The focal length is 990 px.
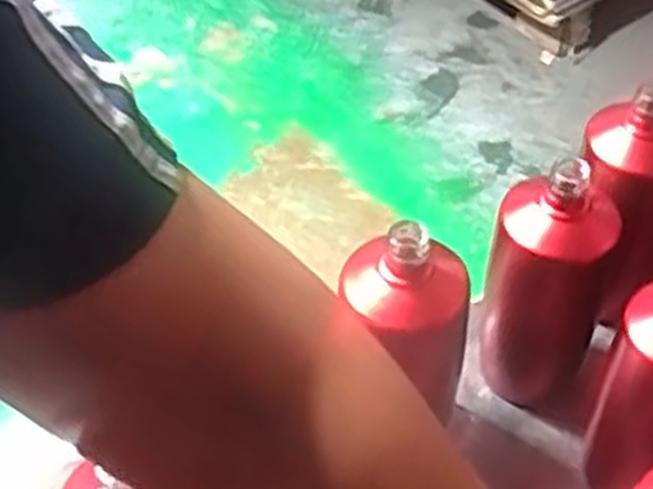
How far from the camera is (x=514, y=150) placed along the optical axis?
5.461 ft

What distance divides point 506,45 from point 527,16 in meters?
0.073

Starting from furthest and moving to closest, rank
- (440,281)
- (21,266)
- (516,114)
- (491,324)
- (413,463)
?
1. (516,114)
2. (491,324)
3. (440,281)
4. (413,463)
5. (21,266)

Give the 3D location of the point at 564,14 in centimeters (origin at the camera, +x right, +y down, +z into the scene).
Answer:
(43.4, -41.9, 178.9)

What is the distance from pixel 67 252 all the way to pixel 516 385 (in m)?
0.552

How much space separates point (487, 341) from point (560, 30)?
120.0 cm

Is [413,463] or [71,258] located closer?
[71,258]

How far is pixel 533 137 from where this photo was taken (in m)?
1.707

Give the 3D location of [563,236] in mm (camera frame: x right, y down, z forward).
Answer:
(150, -5, 620)

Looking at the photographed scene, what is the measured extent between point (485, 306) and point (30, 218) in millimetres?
514

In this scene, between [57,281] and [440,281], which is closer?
[57,281]

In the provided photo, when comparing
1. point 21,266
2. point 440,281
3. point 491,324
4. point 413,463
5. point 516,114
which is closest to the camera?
point 21,266

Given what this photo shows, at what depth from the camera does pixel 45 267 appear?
0.277m

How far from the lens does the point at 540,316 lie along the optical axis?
75.1 cm

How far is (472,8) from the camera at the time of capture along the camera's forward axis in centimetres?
191.4

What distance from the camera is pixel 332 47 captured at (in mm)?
1870

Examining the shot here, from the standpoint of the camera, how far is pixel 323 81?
178.8 cm

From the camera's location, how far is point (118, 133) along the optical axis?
0.281 m

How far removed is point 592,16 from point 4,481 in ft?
4.139

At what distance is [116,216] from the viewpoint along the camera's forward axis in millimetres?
282

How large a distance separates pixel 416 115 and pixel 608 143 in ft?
3.614

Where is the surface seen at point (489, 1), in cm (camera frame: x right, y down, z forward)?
(31.3, -46.4, 189.0)
